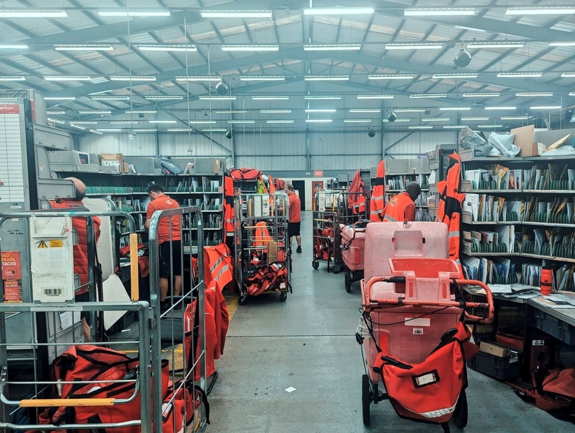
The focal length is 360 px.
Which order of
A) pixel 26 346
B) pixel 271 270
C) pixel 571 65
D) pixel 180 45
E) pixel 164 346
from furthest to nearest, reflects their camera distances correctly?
pixel 571 65 → pixel 180 45 → pixel 271 270 → pixel 164 346 → pixel 26 346

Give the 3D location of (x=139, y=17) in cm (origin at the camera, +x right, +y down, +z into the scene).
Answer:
(-386, -519, 946)

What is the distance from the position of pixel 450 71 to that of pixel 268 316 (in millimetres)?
12757

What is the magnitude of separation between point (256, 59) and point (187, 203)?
804 centimetres

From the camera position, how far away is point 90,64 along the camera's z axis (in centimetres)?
1289

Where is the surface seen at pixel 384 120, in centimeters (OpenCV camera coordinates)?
(565, -555, 2103)

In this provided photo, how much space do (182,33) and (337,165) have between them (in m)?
12.7

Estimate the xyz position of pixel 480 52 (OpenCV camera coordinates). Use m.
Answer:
(6.77, -5.74, 12.70)

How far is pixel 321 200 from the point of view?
8.92 meters

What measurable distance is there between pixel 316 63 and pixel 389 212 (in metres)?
14.6

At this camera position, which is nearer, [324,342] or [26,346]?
[26,346]

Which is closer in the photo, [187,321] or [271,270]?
[187,321]

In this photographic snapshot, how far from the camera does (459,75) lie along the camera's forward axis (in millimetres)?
11867

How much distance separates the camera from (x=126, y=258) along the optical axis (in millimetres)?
5449

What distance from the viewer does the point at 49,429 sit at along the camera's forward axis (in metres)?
1.67

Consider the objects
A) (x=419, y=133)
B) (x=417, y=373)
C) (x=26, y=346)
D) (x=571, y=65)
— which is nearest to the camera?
(x=417, y=373)

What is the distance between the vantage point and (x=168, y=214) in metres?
2.04

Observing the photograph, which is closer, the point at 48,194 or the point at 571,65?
the point at 48,194

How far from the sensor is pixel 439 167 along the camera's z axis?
4.61 metres

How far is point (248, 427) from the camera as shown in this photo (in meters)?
2.68

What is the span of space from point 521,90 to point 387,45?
31.7 ft

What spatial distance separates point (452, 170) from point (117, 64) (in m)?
13.1

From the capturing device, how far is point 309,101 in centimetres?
2061
